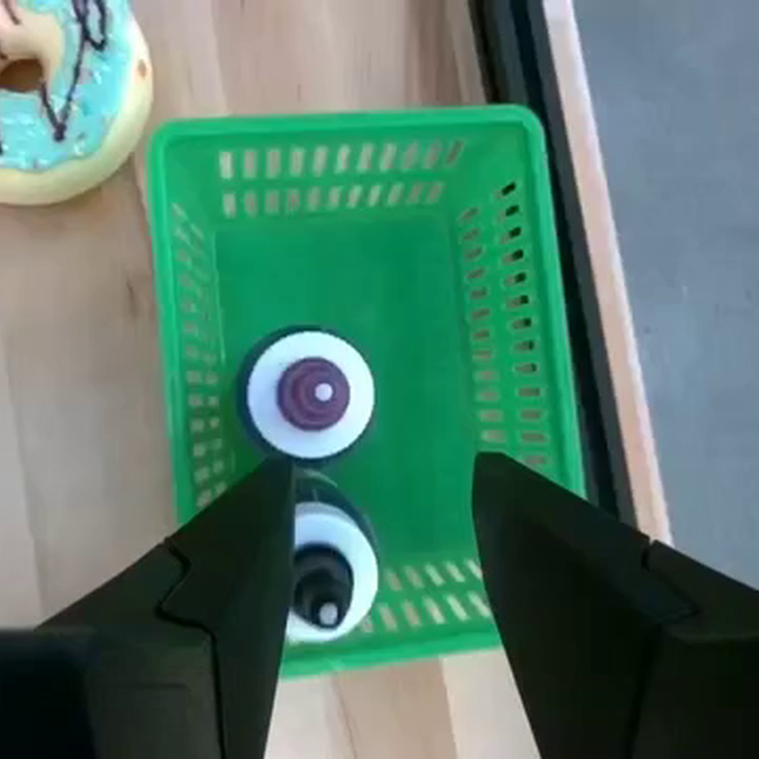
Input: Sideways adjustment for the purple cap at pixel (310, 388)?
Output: left by 1.5 cm
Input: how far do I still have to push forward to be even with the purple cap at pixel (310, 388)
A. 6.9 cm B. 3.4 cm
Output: B
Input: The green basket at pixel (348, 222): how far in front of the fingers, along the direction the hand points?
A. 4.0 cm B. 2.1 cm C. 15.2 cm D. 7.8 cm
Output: C
